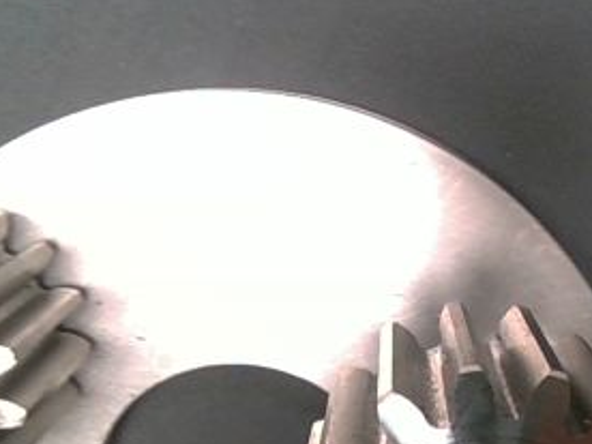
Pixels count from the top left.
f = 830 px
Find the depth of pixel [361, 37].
5.0 inches.
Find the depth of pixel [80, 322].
5.3 inches.
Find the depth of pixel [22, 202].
5.2 inches.
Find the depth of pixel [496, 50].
5.0 inches.
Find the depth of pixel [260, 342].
5.2 inches.
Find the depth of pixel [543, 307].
5.0 inches.
